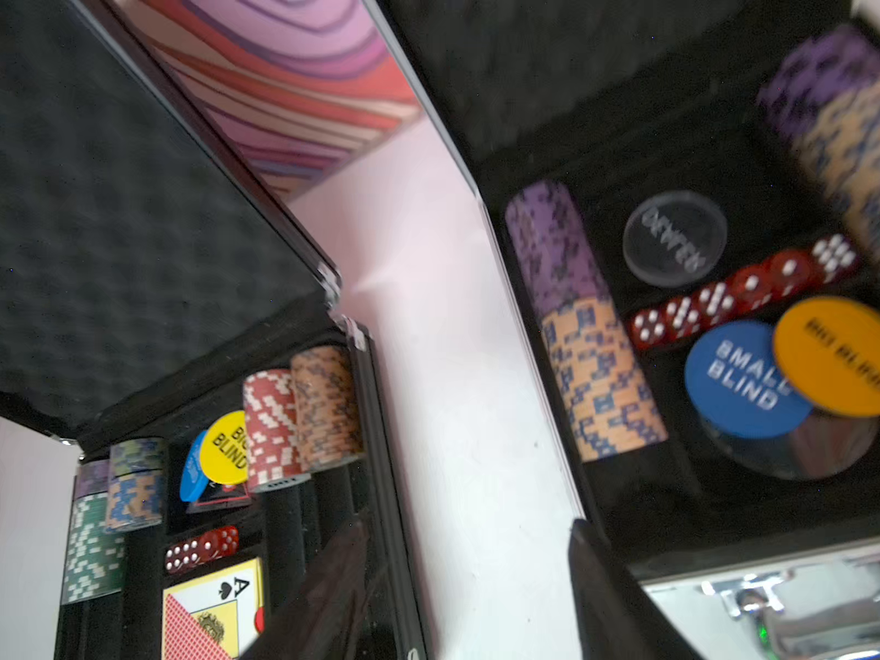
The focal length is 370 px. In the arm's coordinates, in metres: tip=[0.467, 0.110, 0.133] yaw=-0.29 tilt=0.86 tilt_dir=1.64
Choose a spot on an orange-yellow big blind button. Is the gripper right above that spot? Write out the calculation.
Orange-yellow big blind button: at (845, 353)
Going straight down, the gripper lands at: (552, 500)
Offset right in the image ≈ 0.132 m
Offset up in the image ≈ 0.060 m
Image right, in the arm's axes = (cos(yaw), sin(yaw)) = (cos(-0.29), sin(-0.29)) = (0.958, -0.286)
Image up, in the arm's axes = (-sin(yaw), cos(yaw)) = (0.286, 0.958)
Move = offset right * image right + offset up * image up = 0.132 * (0.958, -0.286) + 0.060 * (0.286, 0.958) = (0.144, 0.020) m
Target = tip + move = (0.467, 0.110) + (0.144, 0.020) = (0.611, 0.130) m
Length of the move = sqrt(0.144^2 + 0.020^2) = 0.145 m
Lined up (within 0.02 m)? 0.145 >= 0.02, so no
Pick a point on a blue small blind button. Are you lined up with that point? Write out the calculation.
Blue small blind button: at (744, 380)
Going straight down, the gripper lands at: (552, 500)
Offset right in the image ≈ 0.095 m
Offset up in the image ≈ 0.052 m
Image right, in the arm's axes = (cos(yaw), sin(yaw)) = (cos(-0.29), sin(-0.29)) = (0.958, -0.286)
Image up, in the arm's axes = (-sin(yaw), cos(yaw)) = (0.286, 0.958)
Move = offset right * image right + offset up * image up = 0.095 * (0.958, -0.286) + 0.052 * (0.286, 0.958) = (0.106, 0.023) m
Target = tip + move = (0.467, 0.110) + (0.106, 0.023) = (0.573, 0.133) m
Length of the move = sqrt(0.106^2 + 0.023^2) = 0.108 m
Lined up (within 0.02 m)? 0.108 >= 0.02, so no
